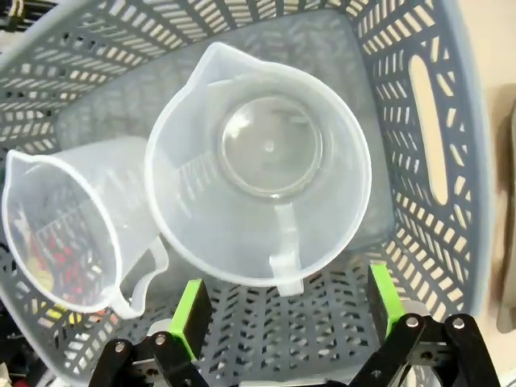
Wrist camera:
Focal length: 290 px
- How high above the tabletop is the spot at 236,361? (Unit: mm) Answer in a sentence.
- Its height is 97 millimetres.
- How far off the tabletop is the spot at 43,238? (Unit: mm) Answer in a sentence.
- Its height is 83 millimetres.
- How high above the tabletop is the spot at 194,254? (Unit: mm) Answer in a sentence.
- It's 109 millimetres up.
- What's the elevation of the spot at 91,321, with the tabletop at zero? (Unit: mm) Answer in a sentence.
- Its height is 50 millimetres.
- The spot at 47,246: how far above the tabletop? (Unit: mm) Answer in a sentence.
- Its height is 84 millimetres.
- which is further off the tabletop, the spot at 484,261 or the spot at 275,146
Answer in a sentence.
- The spot at 484,261 is higher.
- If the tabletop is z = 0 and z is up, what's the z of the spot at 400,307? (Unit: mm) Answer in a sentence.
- It's 143 millimetres up.
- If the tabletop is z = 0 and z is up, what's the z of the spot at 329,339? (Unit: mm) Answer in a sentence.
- It's 93 millimetres up.
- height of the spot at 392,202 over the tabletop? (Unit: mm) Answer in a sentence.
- Its height is 0 millimetres.
